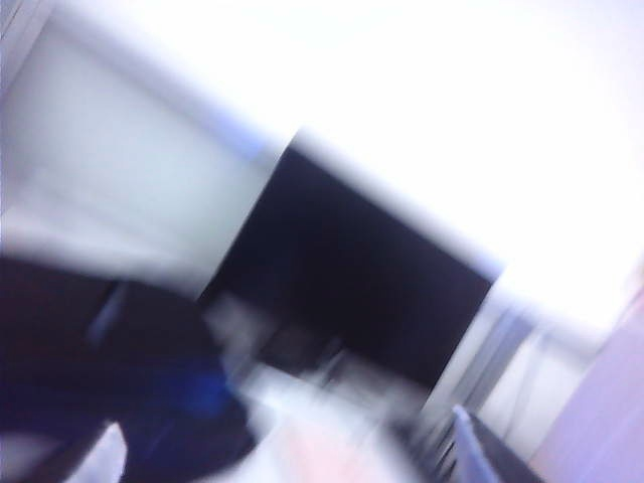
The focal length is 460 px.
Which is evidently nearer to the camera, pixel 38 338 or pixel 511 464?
pixel 511 464

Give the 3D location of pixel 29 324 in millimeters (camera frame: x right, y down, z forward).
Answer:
(-304, 83, 463)

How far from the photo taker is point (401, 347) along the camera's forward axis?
0.93 meters

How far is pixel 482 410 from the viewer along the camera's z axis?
117.2cm

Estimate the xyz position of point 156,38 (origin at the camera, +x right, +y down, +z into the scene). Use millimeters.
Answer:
(-303, -355, 798)

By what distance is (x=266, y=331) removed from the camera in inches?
33.36

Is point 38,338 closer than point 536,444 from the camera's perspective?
Yes

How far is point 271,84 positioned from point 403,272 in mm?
441

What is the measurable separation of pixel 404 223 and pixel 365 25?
15.45 inches

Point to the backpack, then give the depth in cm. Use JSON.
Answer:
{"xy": [122, 404], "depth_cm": 43.3}

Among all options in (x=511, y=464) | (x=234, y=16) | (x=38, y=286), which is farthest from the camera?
(x=234, y=16)

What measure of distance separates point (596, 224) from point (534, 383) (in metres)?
0.41

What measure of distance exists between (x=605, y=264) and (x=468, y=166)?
1.541 feet

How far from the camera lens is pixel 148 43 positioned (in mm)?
796

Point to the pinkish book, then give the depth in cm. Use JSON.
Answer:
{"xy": [332, 454], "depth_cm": 76.3}

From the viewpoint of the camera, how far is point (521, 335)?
1.15 meters

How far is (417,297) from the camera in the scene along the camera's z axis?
914mm

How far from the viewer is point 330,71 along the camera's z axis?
0.89 m

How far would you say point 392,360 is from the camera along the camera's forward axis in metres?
0.93
